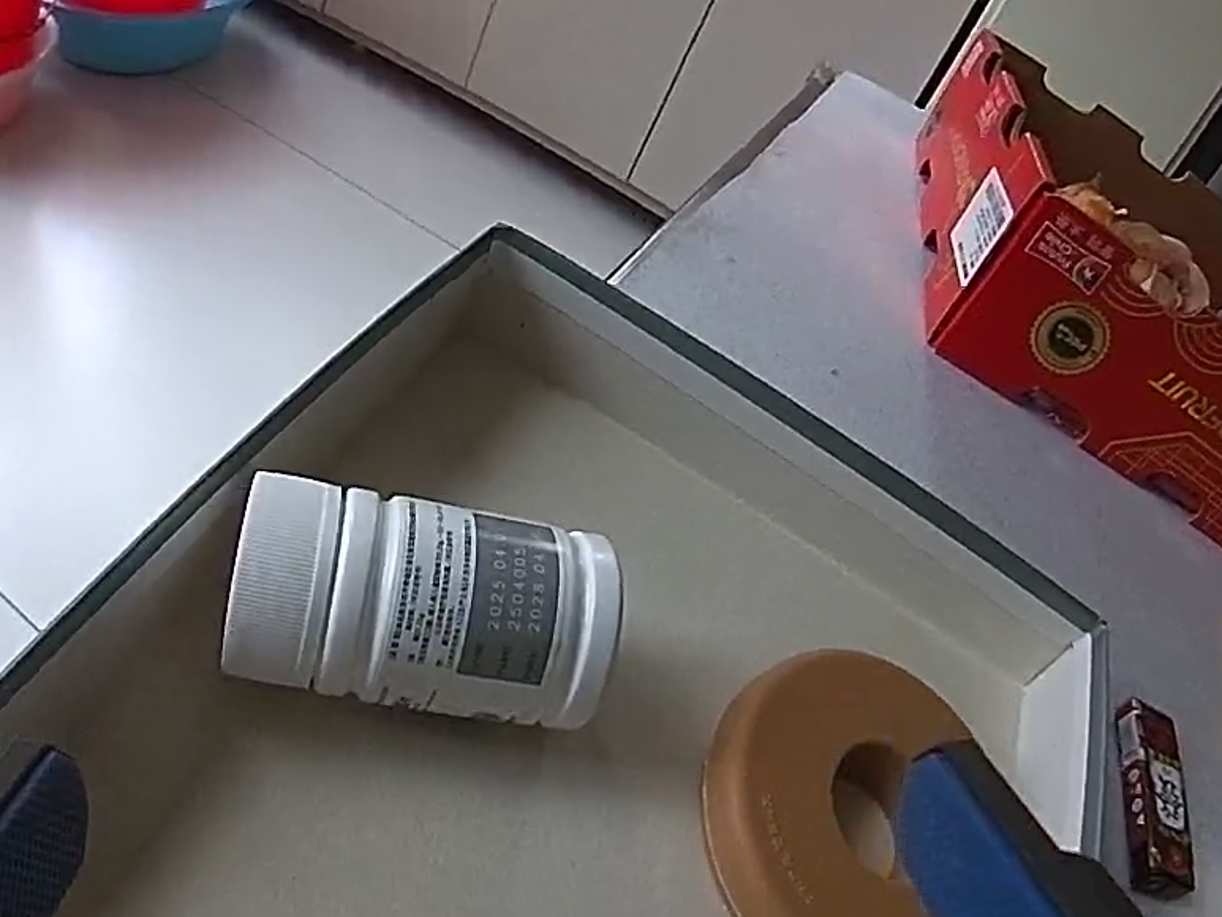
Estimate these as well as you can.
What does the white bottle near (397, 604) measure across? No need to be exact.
4 centimetres
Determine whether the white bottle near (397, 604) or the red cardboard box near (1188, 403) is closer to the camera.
The white bottle
